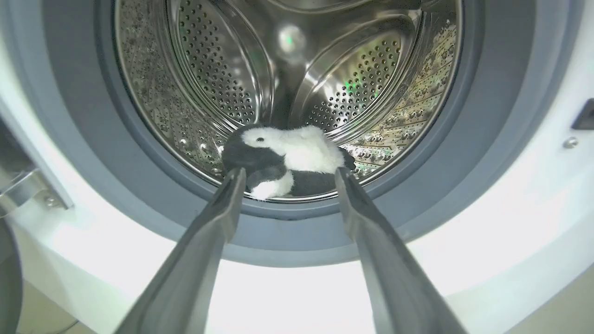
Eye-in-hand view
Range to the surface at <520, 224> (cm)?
about 19.1 centimeters
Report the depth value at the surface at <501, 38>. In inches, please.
about 5.1 inches
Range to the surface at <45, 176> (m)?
about 0.180 meters
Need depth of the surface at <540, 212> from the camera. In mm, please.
about 182 millimeters
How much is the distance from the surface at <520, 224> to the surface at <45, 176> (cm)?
about 41.3 centimeters
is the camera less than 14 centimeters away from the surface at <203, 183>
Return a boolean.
false
